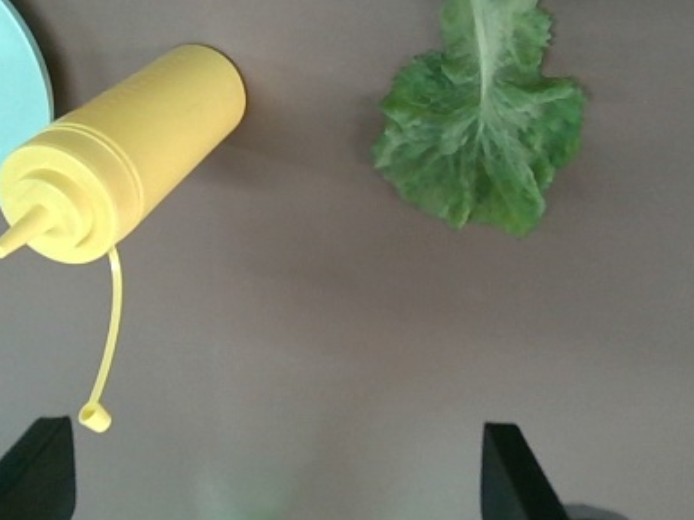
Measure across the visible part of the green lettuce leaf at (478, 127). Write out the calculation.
Physical size ≈ 14.0 cm
Endpoints: (434, 214), (539, 10)
Size in the image = √((539 - 434)² + (214 - 10)²) = 229 px
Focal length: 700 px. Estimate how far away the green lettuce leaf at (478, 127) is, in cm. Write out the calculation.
Distance from the camera = focal length · physical size / size in the image = 700 · 14.0 / 229 = 42.8 cm
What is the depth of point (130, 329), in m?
0.569
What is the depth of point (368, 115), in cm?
43.2
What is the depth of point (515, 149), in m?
0.406
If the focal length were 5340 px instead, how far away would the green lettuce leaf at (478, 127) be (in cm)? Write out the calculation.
Distance from the camera = focal length · physical size / size in the image = 5340 · 14.0 / 229 = 326.5 cm
